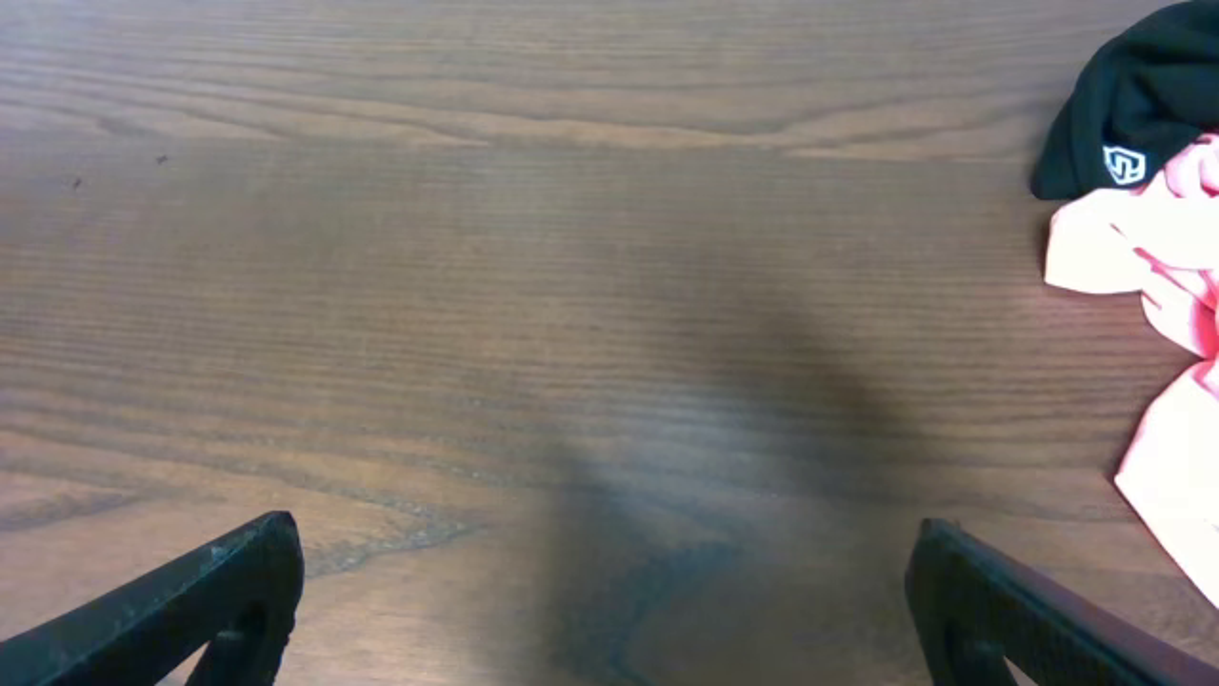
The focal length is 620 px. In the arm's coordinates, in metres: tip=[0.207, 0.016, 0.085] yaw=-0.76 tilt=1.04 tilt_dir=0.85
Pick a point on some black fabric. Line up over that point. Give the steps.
Black fabric: at (1139, 107)
Spot straight below the gripper: (621, 659)
Gap right in the image ≈ 0.207 m
Gap up in the image ≈ 0.190 m
Image right, in the arm's axes = (cos(yaw), sin(yaw)) = (cos(-0.76), sin(-0.76)) = (0.725, -0.689)
Image up, in the arm's axes = (-sin(yaw), cos(yaw)) = (0.689, 0.725)
Move = gap right × image right + gap up × image up = 0.207 × (0.725, -0.689) + 0.190 × (0.689, 0.725) = (0.281, -0.005) m
Goal = tip + move = (0.207, 0.016) + (0.281, -0.005) = (0.488, 0.011) m
Distance to move = √(0.281² + (-0.005)²) = 0.281 m
Lined up already (within 0.02 m)? 0.281 ≥ 0.02, so no
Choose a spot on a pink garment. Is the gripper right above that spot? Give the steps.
Pink garment: at (1132, 237)
Spot straight below the gripper: (621, 659)
Gap right in the image ≈ 0.192 m
Gap up in the image ≈ 0.138 m
Image right, in the arm's axes = (cos(yaw), sin(yaw)) = (cos(-0.76), sin(-0.76)) = (0.725, -0.689)
Image up, in the arm's axes = (-sin(yaw), cos(yaw)) = (0.689, 0.725)
Move = gap right × image right + gap up × image up = 0.192 × (0.725, -0.689) + 0.138 × (0.689, 0.725) = (0.234, -0.032) m
Goal = tip + move = (0.207, 0.016) + (0.234, -0.032) = (0.441, -0.016) m
Distance to move = √(0.234² + (-0.032)²) = 0.236 m
Lined up (within 0.02 m)? 0.236 ≥ 0.02, so no
